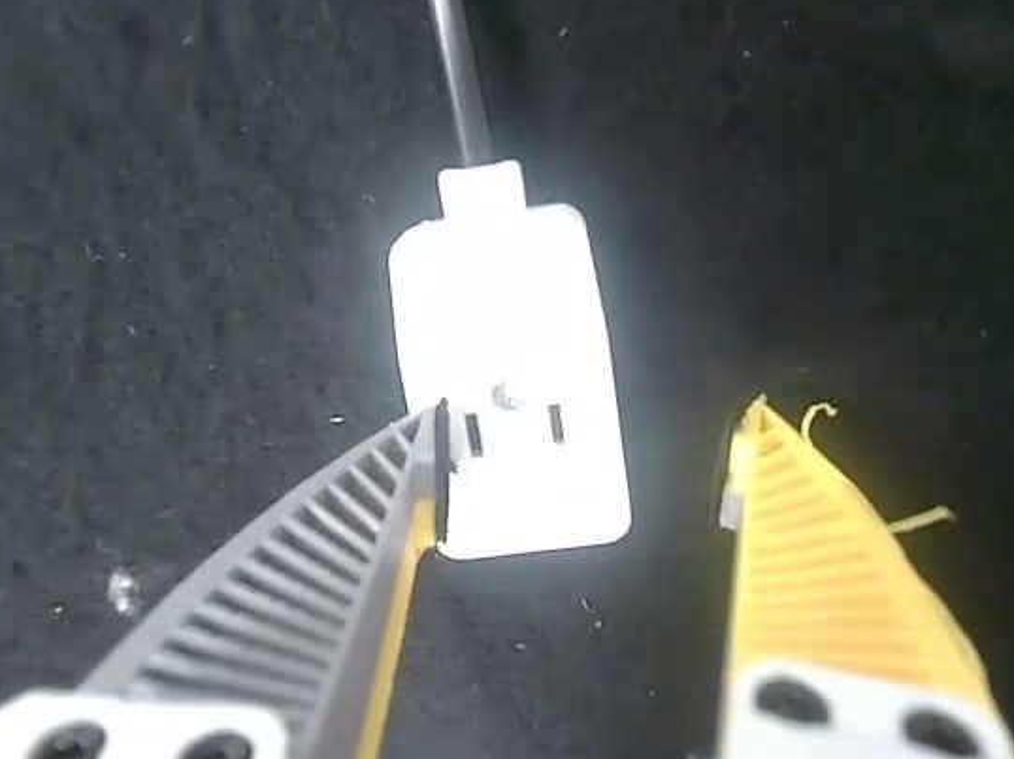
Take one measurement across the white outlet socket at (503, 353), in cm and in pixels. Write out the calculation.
Physical span ≈ 5.8 cm
Edge pixels: (475, 167), (533, 551)
Span in the image = √((533 − 475)² + (551 − 167)²) = 388 px
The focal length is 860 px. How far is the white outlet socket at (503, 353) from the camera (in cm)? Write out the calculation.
Distance = focal length × physical span ÷ span in the image = 860 × 5.8 ÷ 388 = 12.9 cm
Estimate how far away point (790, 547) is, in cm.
9.7
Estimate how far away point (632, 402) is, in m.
0.146
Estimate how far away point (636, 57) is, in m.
0.134
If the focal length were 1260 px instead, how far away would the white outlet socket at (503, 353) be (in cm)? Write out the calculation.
Distance = focal length × physical span ÷ span in the image = 1260 × 5.8 ÷ 388 = 18.8 cm
